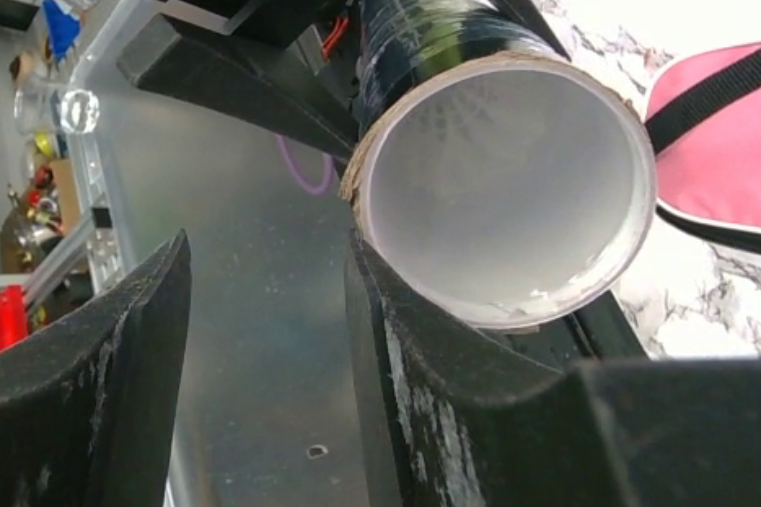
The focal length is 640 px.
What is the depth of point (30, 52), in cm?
282.7
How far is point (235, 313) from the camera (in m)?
0.659
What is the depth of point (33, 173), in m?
2.369
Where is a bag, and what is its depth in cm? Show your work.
Pixel: (729, 110)
Edge pixels: (728, 48), (728, 245)
Span in pixels = 245 - 48 = 197 px
Real span ≈ 10.5 cm
Depth = focal length · real span / span in pixels = 640 · 10.5 / 197 = 34.1 cm
